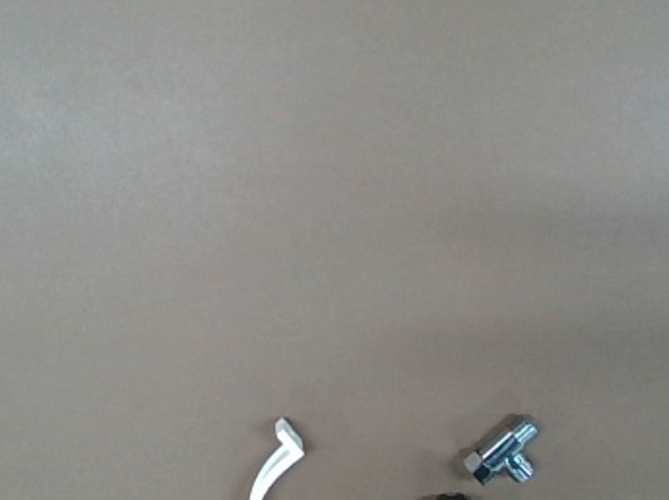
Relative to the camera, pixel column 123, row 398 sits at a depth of 56.0cm.
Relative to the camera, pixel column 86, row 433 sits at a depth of 56.3cm.
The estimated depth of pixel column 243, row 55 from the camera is 53.5cm.
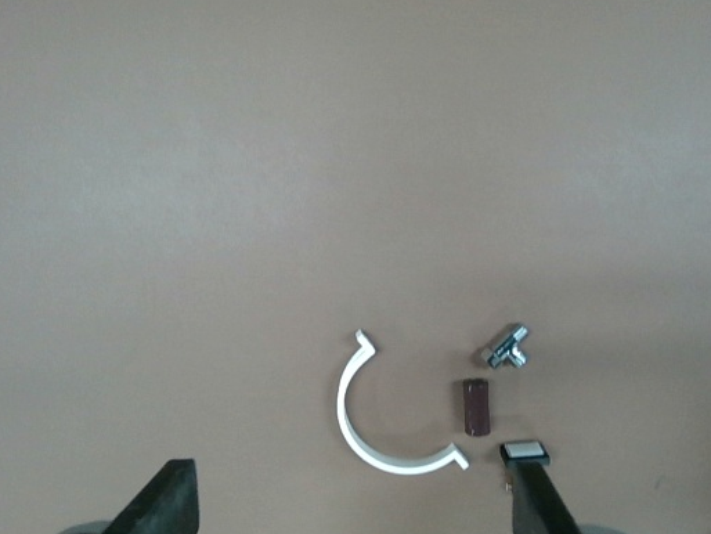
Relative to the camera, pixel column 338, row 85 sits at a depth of 59.5cm.
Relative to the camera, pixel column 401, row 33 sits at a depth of 59.0cm.
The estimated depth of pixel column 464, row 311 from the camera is 60.9cm.
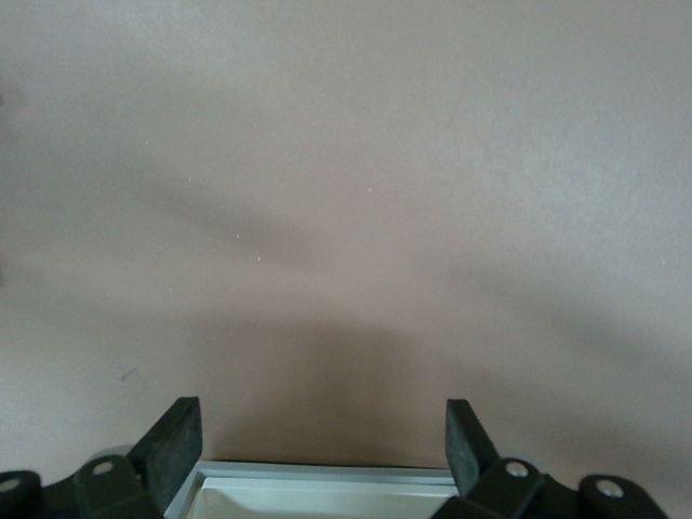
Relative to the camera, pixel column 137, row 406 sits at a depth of 40.3cm.
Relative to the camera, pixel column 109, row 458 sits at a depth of 10.9cm.
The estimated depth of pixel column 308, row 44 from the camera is 30.9cm.
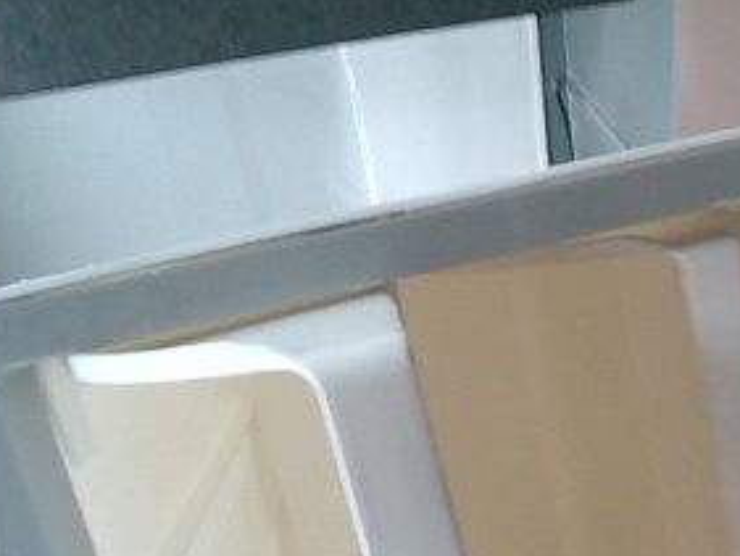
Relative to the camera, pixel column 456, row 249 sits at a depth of 17.8cm.
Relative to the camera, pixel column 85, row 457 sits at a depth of 22.2cm.
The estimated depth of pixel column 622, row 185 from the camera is 17.7cm.
